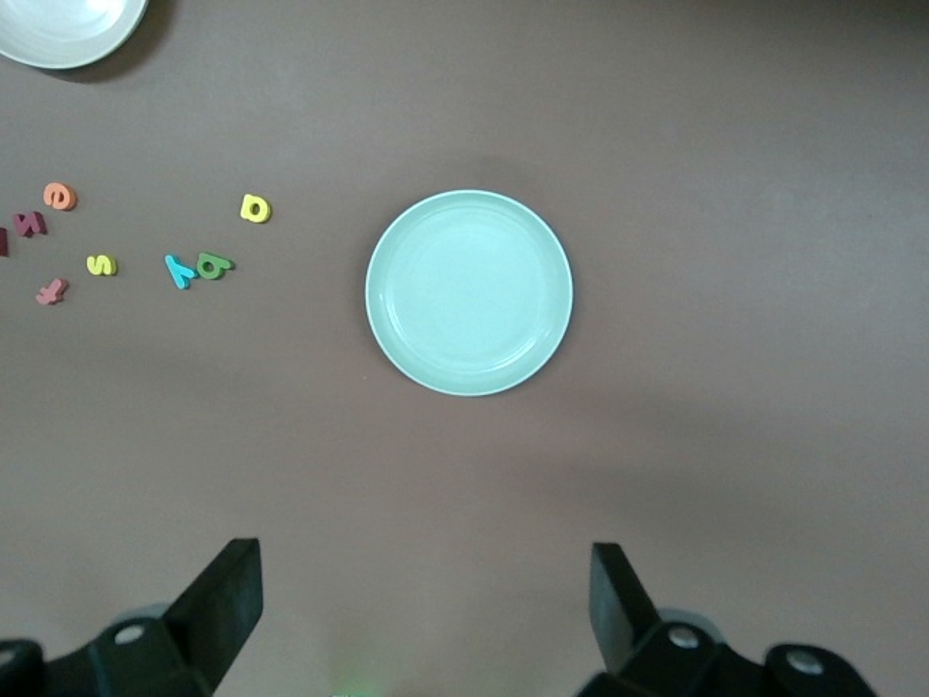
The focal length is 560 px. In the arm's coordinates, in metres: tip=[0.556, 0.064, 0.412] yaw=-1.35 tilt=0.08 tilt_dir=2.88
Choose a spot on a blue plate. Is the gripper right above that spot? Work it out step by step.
Blue plate: at (469, 294)
Going straight down, the gripper lands at: (468, 333)
Offset right in the picture ≈ 0.001 m
Offset up in the picture ≈ 0.040 m
Picture right, in the arm's axes = (cos(yaw), sin(yaw)) = (cos(-1.35), sin(-1.35)) = (0.219, -0.976)
Picture up, in the arm's axes = (-sin(yaw), cos(yaw)) = (0.976, 0.219)
Move = offset right × picture right + offset up × picture up = 0.001 × (0.219, -0.976) + 0.040 × (0.976, 0.219) = (0.039, 0.008) m
Target = tip + move = (0.556, 0.064) + (0.039, 0.008) = (0.595, 0.072) m
Distance to move = √(0.039² + 0.008²) = 0.040 m
Lined up (within 0.02 m)? 0.040 ≥ 0.02, so no
